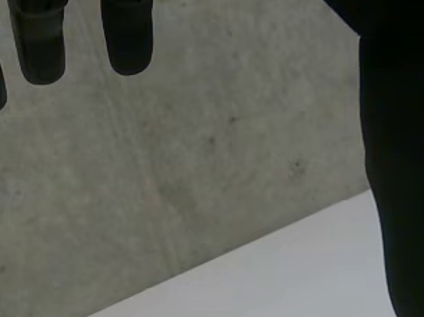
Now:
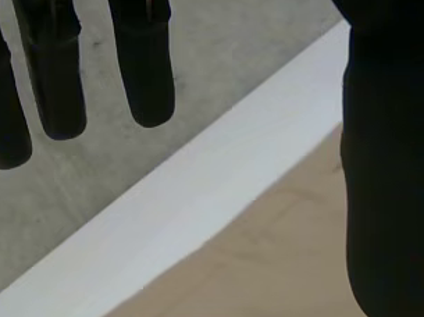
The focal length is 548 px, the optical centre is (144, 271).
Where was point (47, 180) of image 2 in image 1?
[156, 228]
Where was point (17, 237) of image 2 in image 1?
[116, 271]
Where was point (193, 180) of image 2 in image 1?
[287, 264]
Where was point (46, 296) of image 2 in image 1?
out of view
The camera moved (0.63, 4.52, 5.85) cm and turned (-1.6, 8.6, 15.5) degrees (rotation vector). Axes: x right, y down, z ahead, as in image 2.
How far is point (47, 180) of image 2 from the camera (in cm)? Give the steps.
Same point in image 1: (156, 228)
Lens distortion: small
With the camera's turn undone = (156, 228) rotated by (1.6, -8.6, -15.5) degrees = (60, 222)
Parallax in y = 222 - 180 = 42 px
Pixels from centre = 222 - 271 = -49 px
Depth = (focal length * move down - pixels from centre * move ahead) / parallax = (548 * 4.52 - (-49) * 5.85) / 42 = (2476.96 - (-286.65)) / 42 = 2763.61 / 42 = 65.8 cm
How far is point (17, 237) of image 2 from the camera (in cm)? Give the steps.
Same point in image 1: (116, 271)
Lens distortion: small
With the camera's turn undone = (116, 271) rotated by (1.6, -8.6, -15.5) degrees = (32, 275)
Parallax in y = 275 - 237 = 38 px
Pixels from centre = 275 - 271 = 4 px
Depth = (focal length * move down - pixels from centre * move ahead) / parallax = (548 * 4.52 - 4 * 5.85) / 38 = (2476.96 - 23.4) / 38 = 2453.56 / 38 = 64.6 cm
